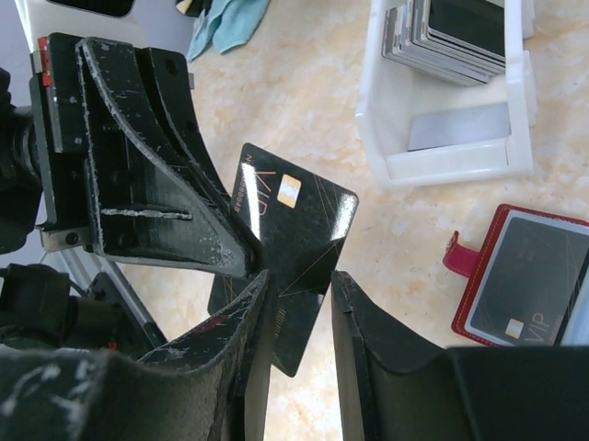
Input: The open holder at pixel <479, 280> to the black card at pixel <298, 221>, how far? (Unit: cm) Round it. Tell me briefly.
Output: The distance is about 19 cm.
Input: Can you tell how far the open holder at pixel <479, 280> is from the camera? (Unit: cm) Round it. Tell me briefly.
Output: That's 28 cm.
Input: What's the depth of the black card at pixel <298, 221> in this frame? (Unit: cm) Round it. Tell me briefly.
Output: 15 cm or so.
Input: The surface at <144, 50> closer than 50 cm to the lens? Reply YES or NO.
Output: YES
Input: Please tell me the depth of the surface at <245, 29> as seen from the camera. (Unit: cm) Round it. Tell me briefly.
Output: It's about 60 cm away.
